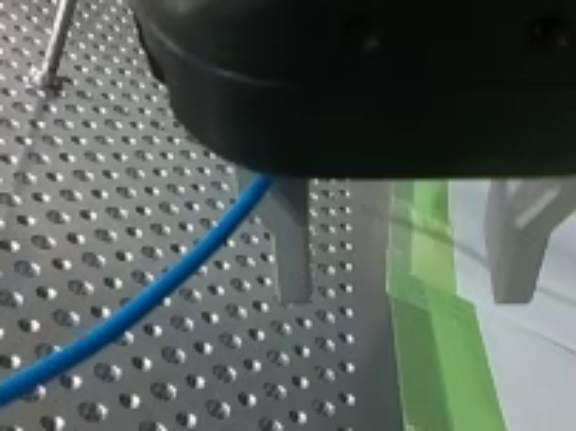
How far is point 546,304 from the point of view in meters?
0.49

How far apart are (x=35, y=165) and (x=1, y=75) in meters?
0.08

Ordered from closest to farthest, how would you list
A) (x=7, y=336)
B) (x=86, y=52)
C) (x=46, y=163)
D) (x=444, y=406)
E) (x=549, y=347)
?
(x=7, y=336)
(x=444, y=406)
(x=46, y=163)
(x=549, y=347)
(x=86, y=52)

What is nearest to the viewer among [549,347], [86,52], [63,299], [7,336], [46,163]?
[7,336]

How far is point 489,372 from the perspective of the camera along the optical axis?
15.51 inches

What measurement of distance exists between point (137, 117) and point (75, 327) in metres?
0.18

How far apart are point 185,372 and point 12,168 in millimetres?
129

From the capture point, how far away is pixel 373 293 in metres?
0.41

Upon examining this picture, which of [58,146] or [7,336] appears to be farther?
[58,146]

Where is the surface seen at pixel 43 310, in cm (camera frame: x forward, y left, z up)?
(30.9, 8.6, -3.4)

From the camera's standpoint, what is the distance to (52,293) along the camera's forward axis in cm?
32.1

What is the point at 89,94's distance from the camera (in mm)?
467

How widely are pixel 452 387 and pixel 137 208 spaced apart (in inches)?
6.36

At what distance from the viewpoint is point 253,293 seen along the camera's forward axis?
37.0 centimetres

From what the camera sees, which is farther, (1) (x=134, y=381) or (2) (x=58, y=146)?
(2) (x=58, y=146)

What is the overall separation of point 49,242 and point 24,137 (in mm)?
78

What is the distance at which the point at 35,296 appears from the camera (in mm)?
315

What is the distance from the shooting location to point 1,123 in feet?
1.35

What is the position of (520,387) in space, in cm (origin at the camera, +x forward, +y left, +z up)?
(39.5, -10.9, -8.0)

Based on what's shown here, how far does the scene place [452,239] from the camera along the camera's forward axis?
50.4cm

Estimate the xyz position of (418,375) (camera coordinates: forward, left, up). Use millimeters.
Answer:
(367, -56, -69)

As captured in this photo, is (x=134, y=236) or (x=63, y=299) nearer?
(x=63, y=299)

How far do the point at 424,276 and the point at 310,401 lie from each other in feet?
0.47
